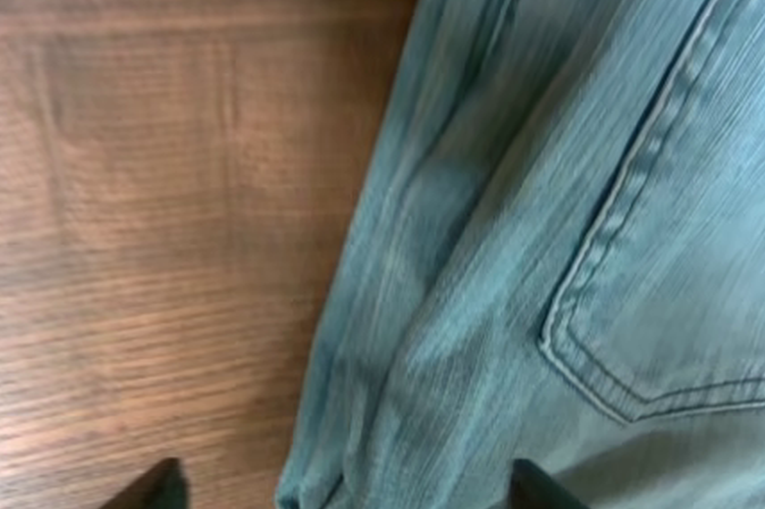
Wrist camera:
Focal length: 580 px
Reading the image from its left edge, does the denim at x=622, y=313 come later than the stitched pocket at x=746, y=268?
Options: no | yes
no

If a scanner swept across the photo starting from its right edge, which would it reach first, the denim at x=622, y=313 or the stitched pocket at x=746, y=268?
Options: the denim | the stitched pocket
the stitched pocket

